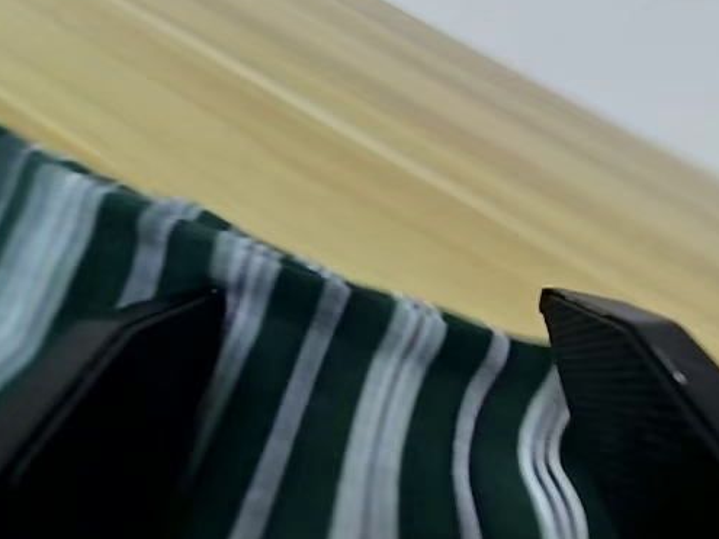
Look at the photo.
Estimate the camera's range to the point at (230, 323). Give it in inches. Round it.

4

Tell me the distance between the point at (315, 337) and the point at (22, 173). Give it in inches. Round it.

3

Determine whether the point at (6, 300) is located at a distance greater than 1.7 in from the camera. Answer yes or no.

Yes

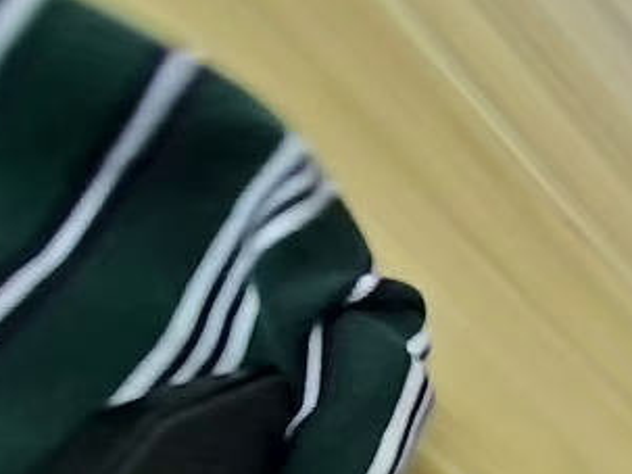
Estimate the camera's range to the point at (514, 424). Give it in inches. Round it.

5

Tell me the distance between the point at (422, 387) and the point at (280, 406). Give it in inches. Round it.

1

Determine whether the point at (512, 424) is located at a distance greater than 3 in from the camera. Answer yes or no.

Yes

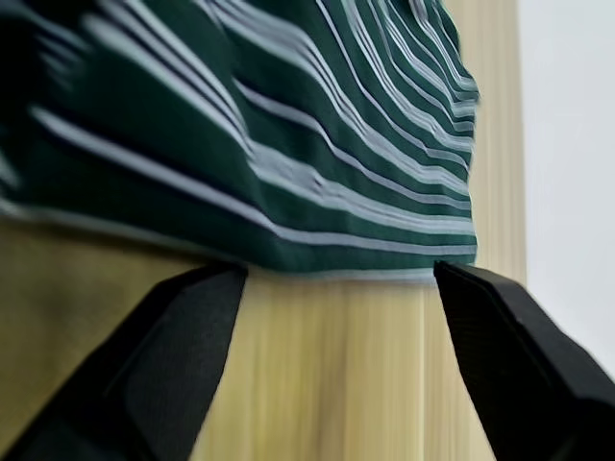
Estimate the camera's range to the point at (157, 81). Give it in inches. Round it.

4

Tell me the distance between the point at (195, 424) and the point at (435, 30). Give it in inches. Round it.

12

Determine whether the point at (155, 355) is located at a distance greater than 1 in from the camera. Answer yes or no.

Yes

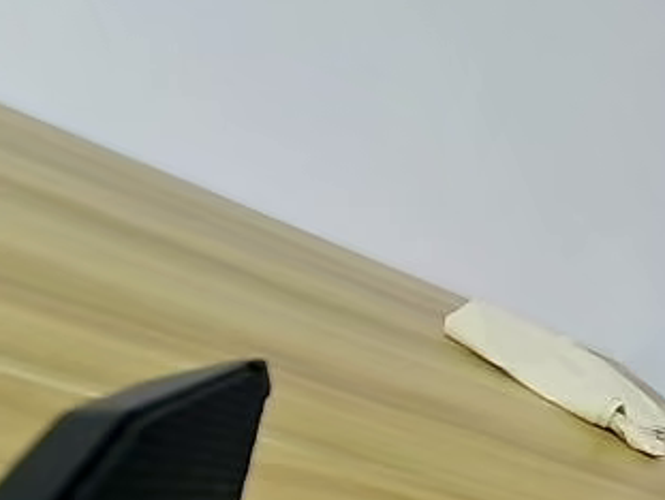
Estimate the camera's range to the point at (381, 71). Give it in inches. Round it.

24

Tell me the distance between the point at (569, 127) and the point at (80, 11). Give it in inches. Round it.

18

Determine whether the point at (294, 52) is located at a distance greater than 40 in from the camera. Answer yes or no.

No

